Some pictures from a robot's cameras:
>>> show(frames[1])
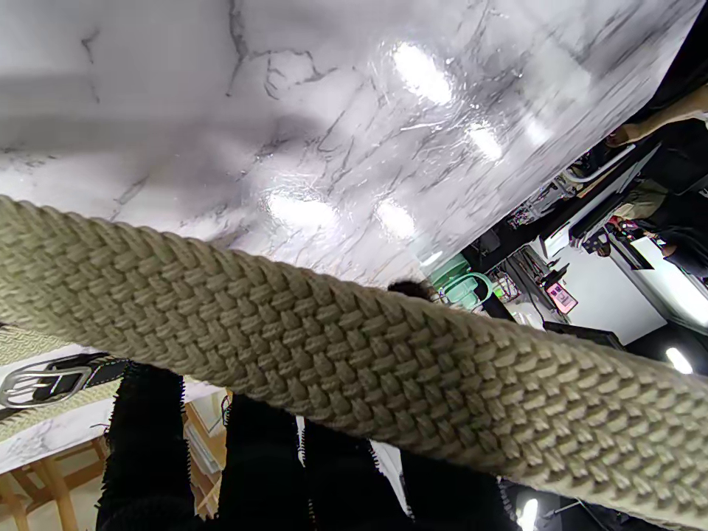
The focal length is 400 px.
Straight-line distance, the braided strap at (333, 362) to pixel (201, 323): 3 centimeters.
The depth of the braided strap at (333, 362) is 8 centimeters.
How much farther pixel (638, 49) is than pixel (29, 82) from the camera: 27 centimeters.
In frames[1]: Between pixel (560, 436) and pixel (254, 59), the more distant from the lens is pixel (254, 59).
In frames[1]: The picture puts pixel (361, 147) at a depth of 24 centimeters.
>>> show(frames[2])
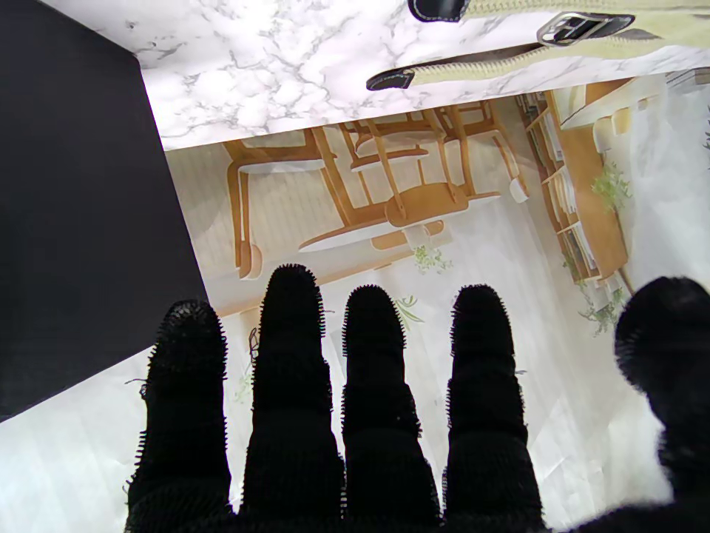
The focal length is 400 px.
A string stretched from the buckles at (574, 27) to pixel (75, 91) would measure 34 centimeters.
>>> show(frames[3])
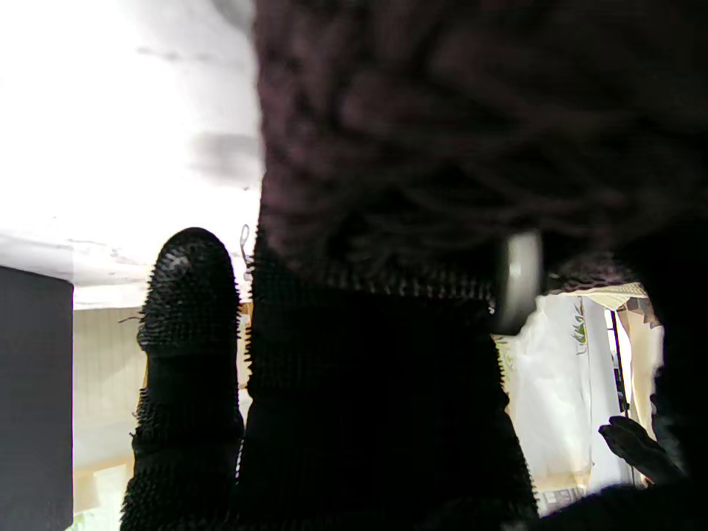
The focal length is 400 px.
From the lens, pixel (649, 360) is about 197 centimeters away.
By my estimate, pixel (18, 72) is 7 centimeters from the camera.
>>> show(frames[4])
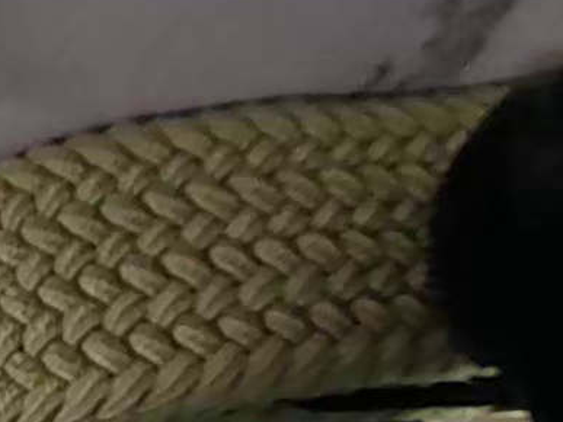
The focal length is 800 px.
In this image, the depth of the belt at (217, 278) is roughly 8 centimeters.
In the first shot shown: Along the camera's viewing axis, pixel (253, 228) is 25 centimeters out.
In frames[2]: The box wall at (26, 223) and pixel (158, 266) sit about 6 centimeters from each other.
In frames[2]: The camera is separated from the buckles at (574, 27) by 31 centimeters.
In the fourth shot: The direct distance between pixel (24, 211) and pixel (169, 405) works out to 3 centimeters.
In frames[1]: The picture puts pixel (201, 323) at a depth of 8 centimeters.
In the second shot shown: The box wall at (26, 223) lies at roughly 14 centimeters from the camera.
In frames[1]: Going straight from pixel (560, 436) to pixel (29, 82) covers 16 centimeters.
